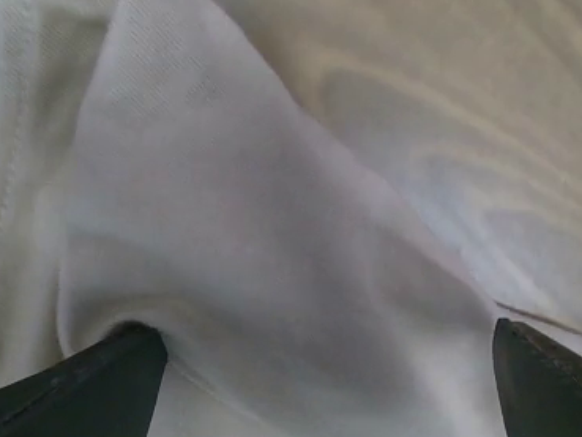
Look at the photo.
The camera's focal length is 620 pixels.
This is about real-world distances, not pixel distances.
Question: Report the point-to-point distance between the spot at pixel <473, 264> and the spot at pixel <111, 133>.
Answer: Roughly 9.8 centimetres

Question: Where along the depth axis is the spot at pixel <395, 14>, counting from the camera?
Answer: Roughly 14.9 centimetres

Question: What's the straight distance from the spot at pixel <100, 41> over to the spot at pixel <264, 308>?
Answer: Roughly 7.0 centimetres

Question: Which one is less deep in the scene, the spot at pixel <565, 385> or the spot at pixel <330, 417>?
Answer: The spot at pixel <565, 385>

Question: Estimate how far from the lens the spot at pixel <473, 264> is.
Answer: Roughly 16.6 centimetres

Question: What's the distance between the spot at pixel <330, 417> and the spot at pixel <565, 385>?
Answer: Roughly 7.8 centimetres

Question: Say the depth of the spot at pixel <111, 133>.
Answer: Roughly 14.1 centimetres

Question: I want to know how far the spot at pixel <264, 308> is from the camera.
Answer: Roughly 15.1 centimetres

